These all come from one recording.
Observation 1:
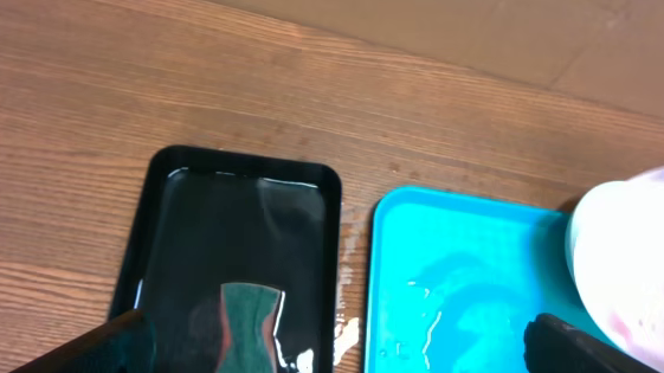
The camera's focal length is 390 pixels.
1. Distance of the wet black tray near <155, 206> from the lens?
Around 384mm.
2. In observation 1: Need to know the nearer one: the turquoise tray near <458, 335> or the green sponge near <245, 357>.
The green sponge.
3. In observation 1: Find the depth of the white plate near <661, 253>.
Around 465mm.
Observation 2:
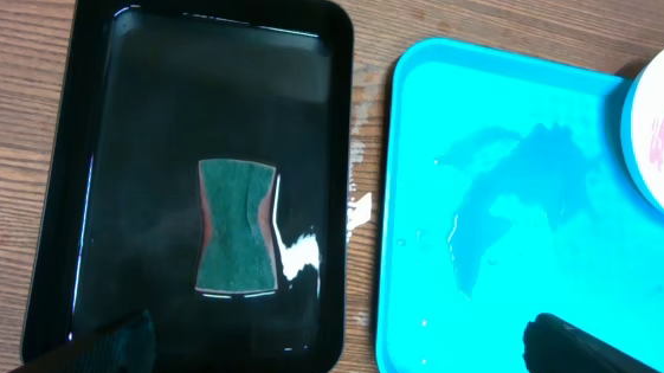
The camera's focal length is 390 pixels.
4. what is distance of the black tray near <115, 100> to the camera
Around 287mm.
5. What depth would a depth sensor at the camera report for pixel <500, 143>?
Around 345mm.
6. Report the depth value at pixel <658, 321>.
Around 345mm.
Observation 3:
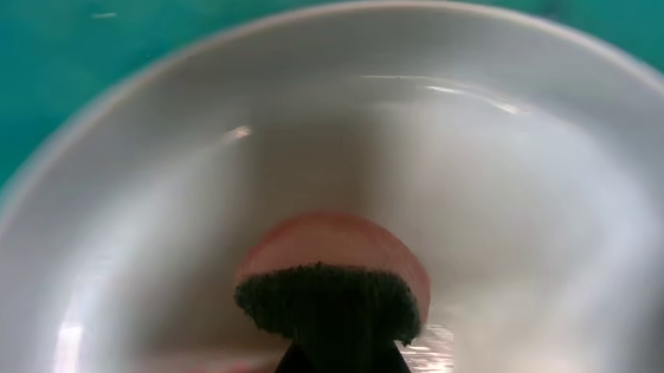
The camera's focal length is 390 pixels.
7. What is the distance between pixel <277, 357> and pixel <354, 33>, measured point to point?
Around 80mm.
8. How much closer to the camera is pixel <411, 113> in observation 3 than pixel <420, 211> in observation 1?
352mm.
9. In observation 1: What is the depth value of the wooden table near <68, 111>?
Around 422mm.
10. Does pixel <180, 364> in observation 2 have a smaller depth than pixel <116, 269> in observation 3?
No.
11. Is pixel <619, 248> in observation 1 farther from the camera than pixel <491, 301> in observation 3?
Yes.
